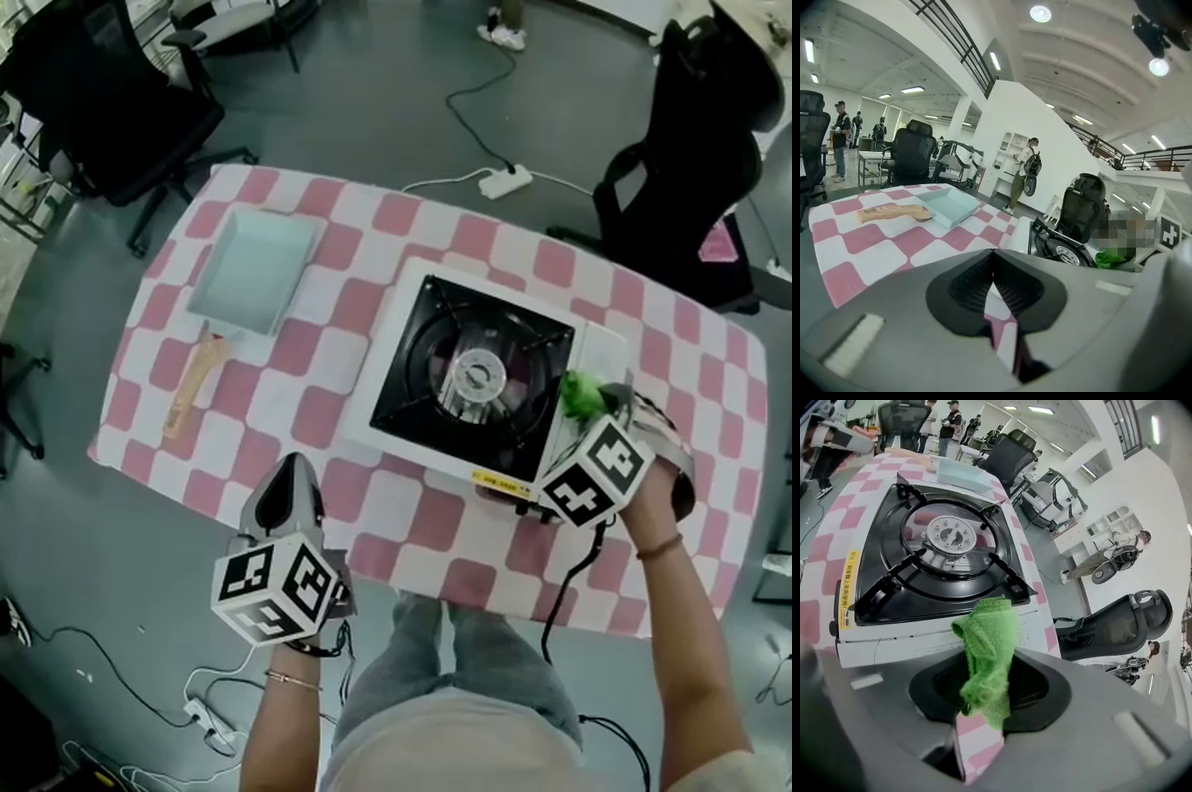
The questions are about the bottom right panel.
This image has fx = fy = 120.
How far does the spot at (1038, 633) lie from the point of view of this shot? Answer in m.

Maybe 0.170 meters.

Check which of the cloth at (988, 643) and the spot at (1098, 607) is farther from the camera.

The spot at (1098, 607), I'd say.

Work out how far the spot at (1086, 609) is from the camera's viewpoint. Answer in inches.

Roughly 96.4 inches from the viewpoint.

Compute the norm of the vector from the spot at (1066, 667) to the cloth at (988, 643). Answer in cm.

I get 5.6 centimeters.

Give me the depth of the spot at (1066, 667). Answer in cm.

About 6.4 centimeters from the camera.

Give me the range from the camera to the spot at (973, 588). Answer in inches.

The depth is 5.2 inches.

